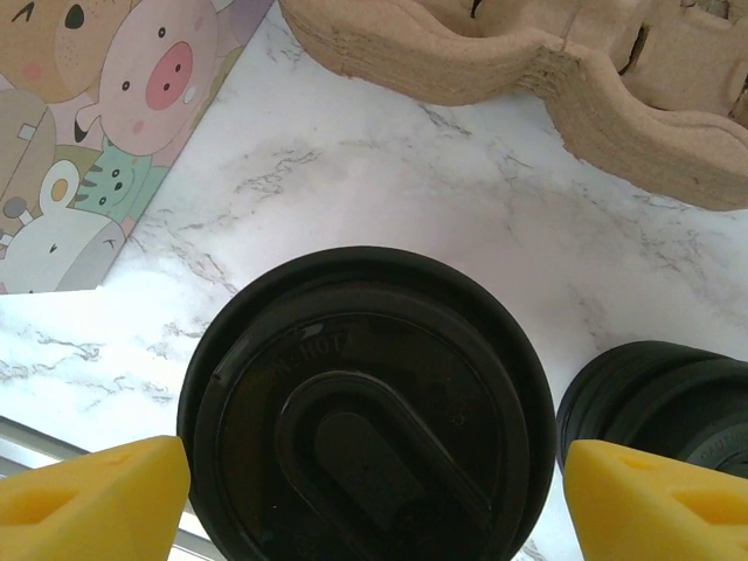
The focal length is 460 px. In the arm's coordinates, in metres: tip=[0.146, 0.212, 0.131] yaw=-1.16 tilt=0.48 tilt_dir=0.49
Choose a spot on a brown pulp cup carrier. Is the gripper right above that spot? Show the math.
Brown pulp cup carrier: at (637, 78)
Where the gripper would land: (376, 459)
Gap right in the image ≈ 0.094 m
Gap up in the image ≈ 0.114 m
Image right, in the arm's axes = (cos(yaw), sin(yaw)) = (cos(-1.16), sin(-1.16)) = (0.399, -0.917)
Image up, in the arm's axes = (-sin(yaw), cos(yaw)) = (0.917, 0.399)
Move = gap right * image right + gap up * image up = 0.094 * (0.399, -0.917) + 0.114 * (0.917, 0.399) = (0.142, -0.041) m
Target = tip + move = (0.146, 0.212) + (0.142, -0.041) = (0.288, 0.171) m
Length of the move = sqrt(0.142^2 + (-0.041)^2) = 0.148 m
Lined up (within 0.02 m)? 0.148 >= 0.02, so no
